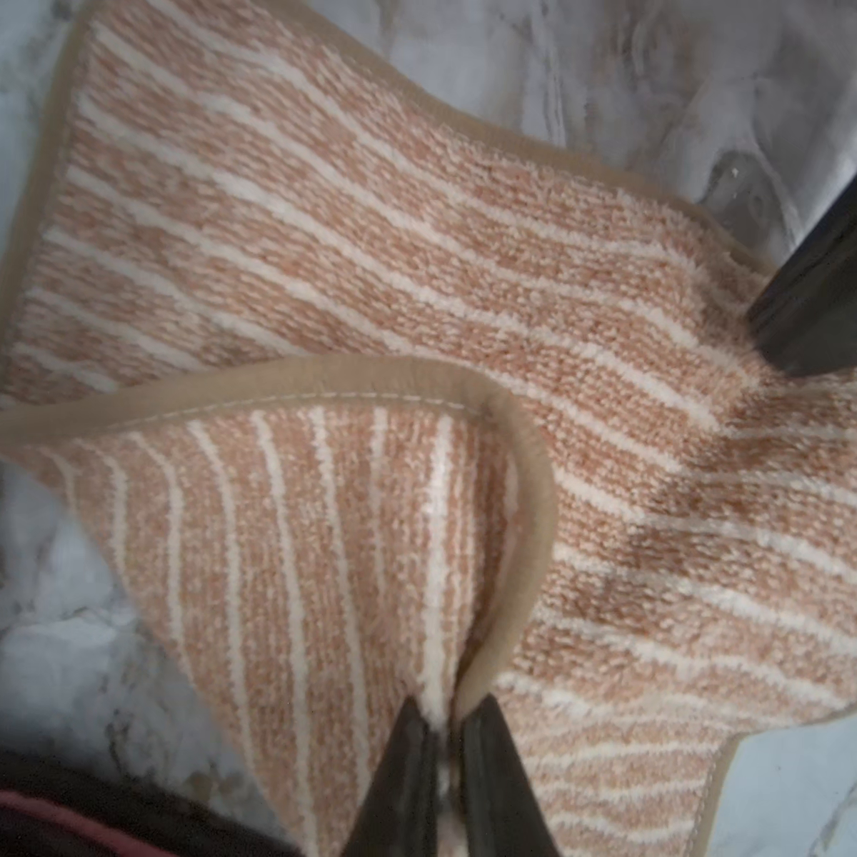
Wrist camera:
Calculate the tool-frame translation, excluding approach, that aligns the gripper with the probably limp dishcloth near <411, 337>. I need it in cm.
Left 1.1cm, then up 5.5cm
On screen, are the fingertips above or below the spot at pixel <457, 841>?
Above
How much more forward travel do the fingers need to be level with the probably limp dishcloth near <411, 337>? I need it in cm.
5.3cm
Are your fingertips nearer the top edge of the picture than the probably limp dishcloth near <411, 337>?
No
